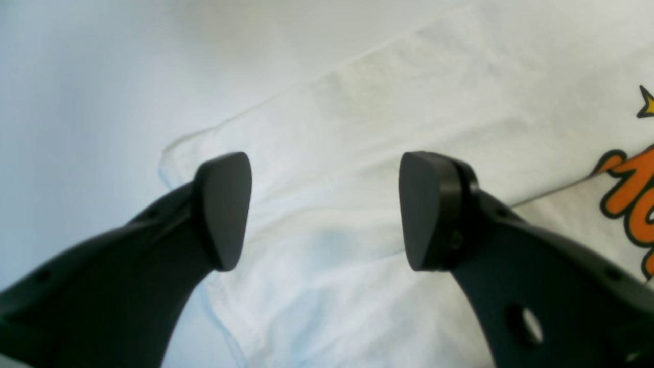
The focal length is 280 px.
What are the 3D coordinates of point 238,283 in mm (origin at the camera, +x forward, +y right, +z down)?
(198, -67, 69)

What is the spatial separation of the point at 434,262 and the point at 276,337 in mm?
153

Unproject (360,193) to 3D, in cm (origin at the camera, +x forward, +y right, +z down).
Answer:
(18.5, 1.9, 0.4)

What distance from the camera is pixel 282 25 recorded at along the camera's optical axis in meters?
0.198

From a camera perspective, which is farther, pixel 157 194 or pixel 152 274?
pixel 157 194

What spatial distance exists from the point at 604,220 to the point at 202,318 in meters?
0.269

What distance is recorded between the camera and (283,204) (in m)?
0.194

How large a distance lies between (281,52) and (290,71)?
16 mm

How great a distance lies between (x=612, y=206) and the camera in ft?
0.523

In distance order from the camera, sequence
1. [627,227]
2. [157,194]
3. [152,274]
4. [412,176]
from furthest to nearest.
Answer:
1. [157,194]
2. [627,227]
3. [412,176]
4. [152,274]

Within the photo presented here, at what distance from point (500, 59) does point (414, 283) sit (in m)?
0.152

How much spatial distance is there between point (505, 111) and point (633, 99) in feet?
0.234

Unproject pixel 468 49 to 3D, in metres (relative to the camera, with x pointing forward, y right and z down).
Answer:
(0.177, 0.087, -0.088)

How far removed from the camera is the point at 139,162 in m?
0.214

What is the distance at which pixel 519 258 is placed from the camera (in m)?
0.063

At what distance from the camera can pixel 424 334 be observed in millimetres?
176

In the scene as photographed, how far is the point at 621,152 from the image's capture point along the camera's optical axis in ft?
0.524

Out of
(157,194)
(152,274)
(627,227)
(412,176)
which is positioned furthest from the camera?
(157,194)

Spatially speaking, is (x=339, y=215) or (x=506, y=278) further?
(x=339, y=215)

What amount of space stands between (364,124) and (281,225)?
0.293ft

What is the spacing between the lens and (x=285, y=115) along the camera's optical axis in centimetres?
19.6

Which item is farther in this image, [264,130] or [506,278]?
[264,130]

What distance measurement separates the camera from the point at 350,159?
0.615 feet
